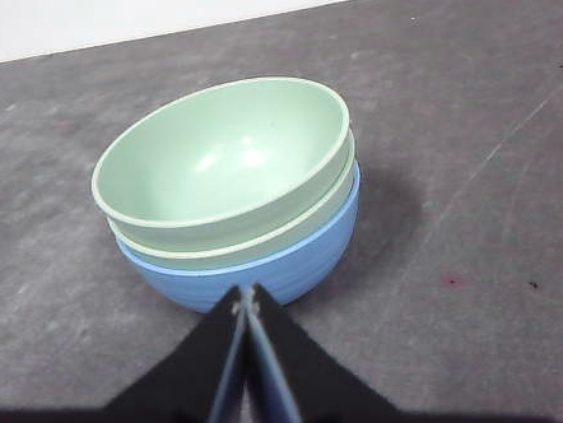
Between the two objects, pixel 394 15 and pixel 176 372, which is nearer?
pixel 176 372

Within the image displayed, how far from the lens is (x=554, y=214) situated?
0.325 m

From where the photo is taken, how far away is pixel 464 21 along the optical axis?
23.05 inches

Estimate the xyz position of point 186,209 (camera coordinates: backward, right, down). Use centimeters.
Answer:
(-36.7, -6.1, -0.1)

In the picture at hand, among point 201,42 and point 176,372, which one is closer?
point 176,372

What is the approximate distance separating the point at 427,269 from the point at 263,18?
21.25 inches

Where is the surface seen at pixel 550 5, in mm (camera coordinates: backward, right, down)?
(-565, 258, -199)

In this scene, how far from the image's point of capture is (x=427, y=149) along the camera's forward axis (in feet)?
1.335

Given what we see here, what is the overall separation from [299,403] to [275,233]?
173 mm

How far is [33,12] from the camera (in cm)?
81.0

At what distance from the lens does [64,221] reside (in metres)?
0.436

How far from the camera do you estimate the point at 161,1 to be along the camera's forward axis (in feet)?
2.528

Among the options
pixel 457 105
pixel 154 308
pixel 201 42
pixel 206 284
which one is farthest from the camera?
pixel 201 42

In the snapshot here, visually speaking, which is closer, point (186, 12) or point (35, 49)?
point (186, 12)

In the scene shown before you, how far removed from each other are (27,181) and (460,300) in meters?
0.392

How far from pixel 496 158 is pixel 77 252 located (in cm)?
28.9

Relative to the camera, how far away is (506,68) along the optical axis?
1.581 ft

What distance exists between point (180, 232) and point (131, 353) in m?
0.098

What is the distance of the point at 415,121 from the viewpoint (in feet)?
1.454

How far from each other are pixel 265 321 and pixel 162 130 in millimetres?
246

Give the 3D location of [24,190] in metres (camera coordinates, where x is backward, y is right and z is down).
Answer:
(-0.495, -0.226, -0.018)

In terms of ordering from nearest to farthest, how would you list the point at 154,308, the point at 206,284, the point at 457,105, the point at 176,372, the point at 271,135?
the point at 176,372 → the point at 206,284 → the point at 154,308 → the point at 271,135 → the point at 457,105

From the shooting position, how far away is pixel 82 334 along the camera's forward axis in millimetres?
327
